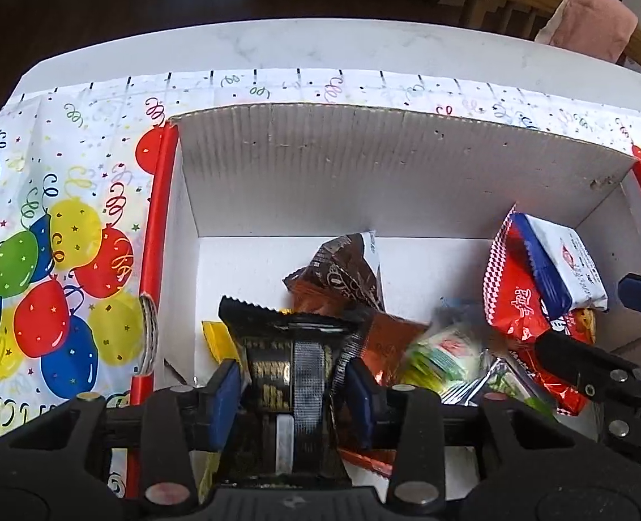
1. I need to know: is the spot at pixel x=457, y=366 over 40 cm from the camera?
No.
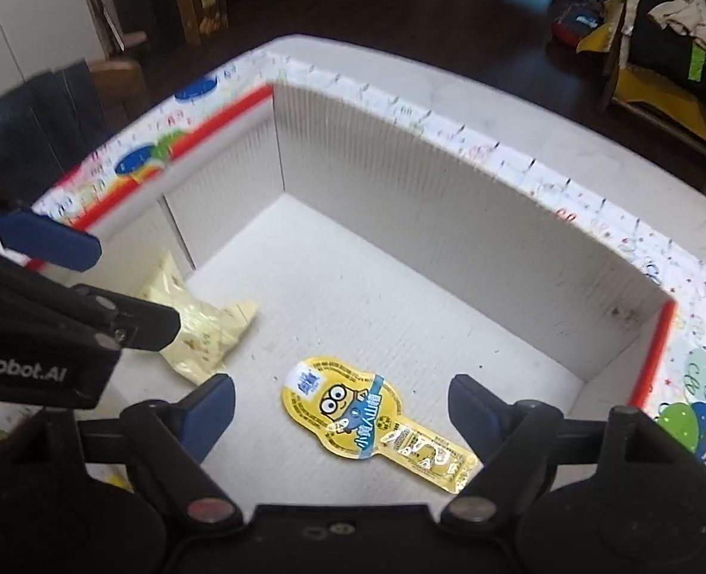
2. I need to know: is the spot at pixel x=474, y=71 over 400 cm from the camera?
No.
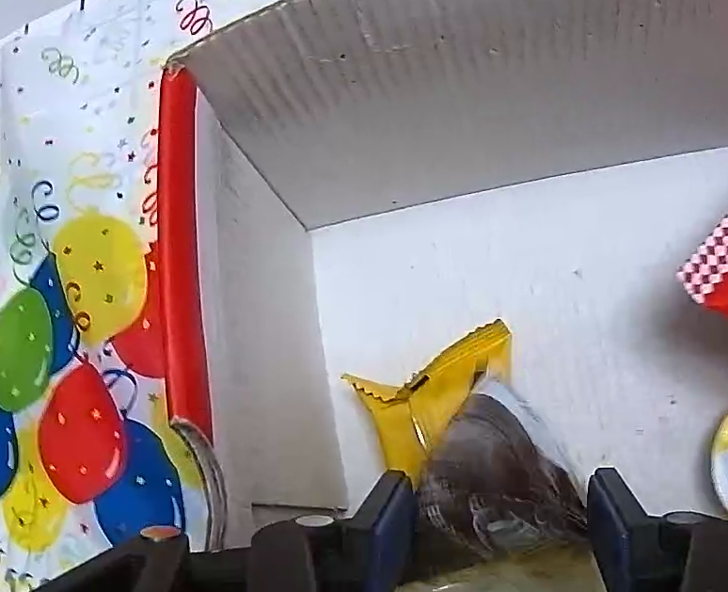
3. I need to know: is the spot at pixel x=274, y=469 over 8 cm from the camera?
Yes.
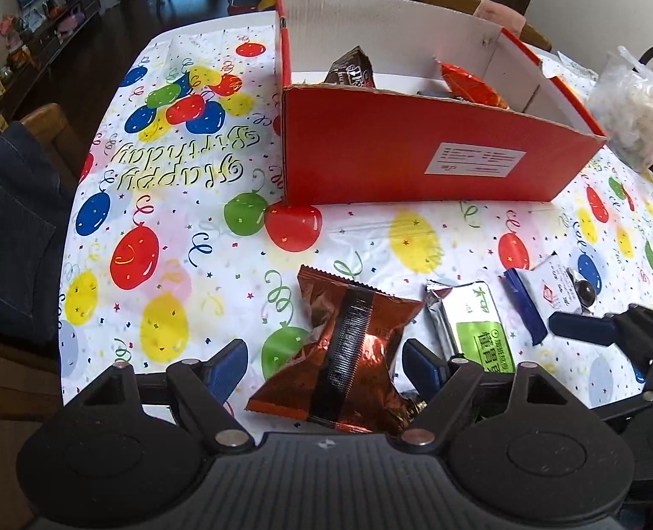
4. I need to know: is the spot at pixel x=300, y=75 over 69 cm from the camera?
No.
